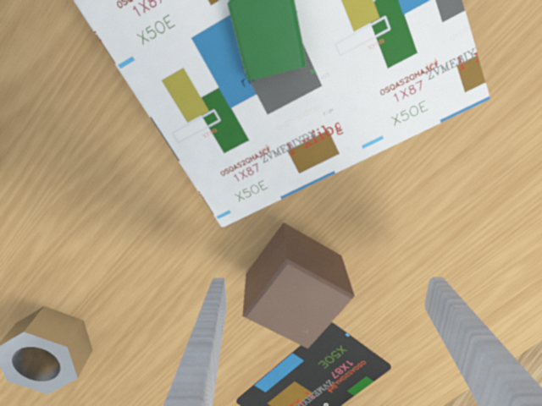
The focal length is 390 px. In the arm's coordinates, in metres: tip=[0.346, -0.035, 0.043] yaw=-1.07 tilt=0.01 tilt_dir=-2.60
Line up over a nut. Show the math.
Nut: pixel (39, 362)
Spot straight below the gripper: (317, 251)
Gap right in the picture ≈ -0.155 m
Gap up in the picture ≈ -0.066 m
Picture right, in the arm's axes = (cos(yaw), sin(yaw)) = (cos(-1.07), sin(-1.07)) = (0.480, -0.877)
Picture up, in the arm's axes = (-sin(yaw), cos(yaw)) = (0.877, 0.480)
Move = gap right × picture right + gap up × picture up = -0.155 × (0.480, -0.877) + (-0.066) × (0.877, 0.480) = (-0.132, 0.104) m
New position = tip + move = (0.346, -0.035) + (-0.132, 0.104) = (0.214, 0.069) m
Distance to move = √((-0.132)² + 0.104²) = 0.168 m
Lined up to begin with (within 0.02 m)? 0.168 ≥ 0.02, so no
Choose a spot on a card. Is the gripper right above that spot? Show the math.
Card: pixel (318, 373)
Spot straight below the gripper: (317, 251)
Gap right in the picture ≈ 0.004 m
Gap up in the picture ≈ -0.086 m
Picture right, in the arm's axes = (cos(yaw), sin(yaw)) = (cos(-1.07), sin(-1.07)) = (0.480, -0.877)
Picture up, in the arm's axes = (-sin(yaw), cos(yaw)) = (0.877, 0.480)
Move = gap right × picture right + gap up × picture up = 0.004 × (0.480, -0.877) + (-0.086) × (0.877, 0.480) = (-0.074, -0.045) m
New position = tip + move = (0.346, -0.035) + (-0.074, -0.045) = (0.272, -0.080) m
Distance to move = √((-0.074)² + (-0.045)²) = 0.087 m
Lined up (within 0.02 m)? 0.087 ≥ 0.02, so no
